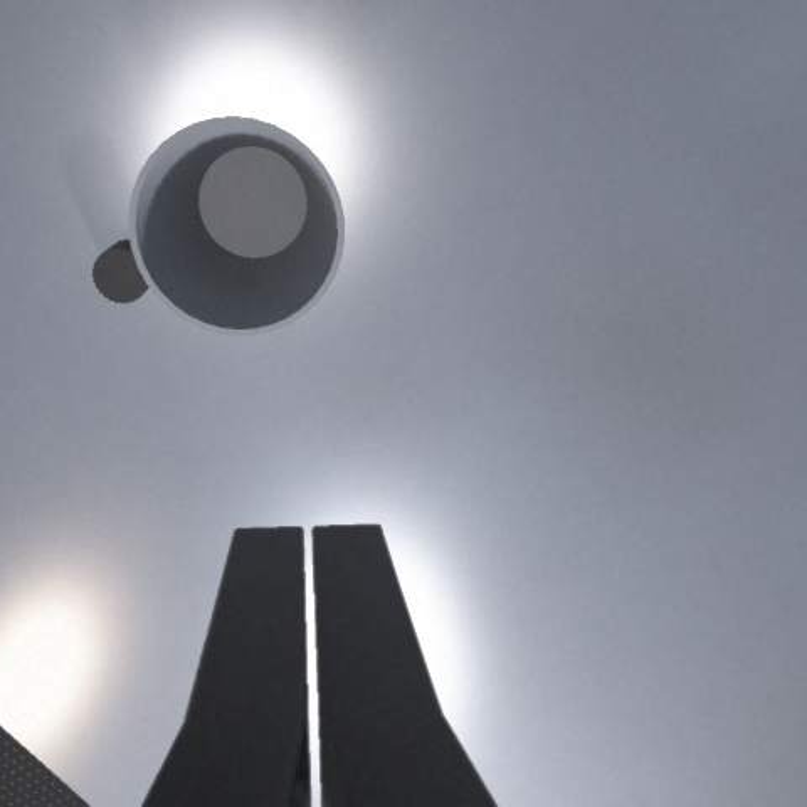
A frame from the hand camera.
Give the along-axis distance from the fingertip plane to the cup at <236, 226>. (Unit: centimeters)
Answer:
About 30.1 centimeters.
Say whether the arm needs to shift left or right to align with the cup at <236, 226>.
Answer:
Left.
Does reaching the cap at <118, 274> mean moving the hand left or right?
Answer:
Left.
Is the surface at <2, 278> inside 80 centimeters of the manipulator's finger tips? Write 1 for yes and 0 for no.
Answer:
1
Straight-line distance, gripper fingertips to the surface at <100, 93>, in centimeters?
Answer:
About 32.8 centimeters.
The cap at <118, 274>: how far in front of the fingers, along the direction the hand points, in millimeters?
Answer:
About 282 millimeters.
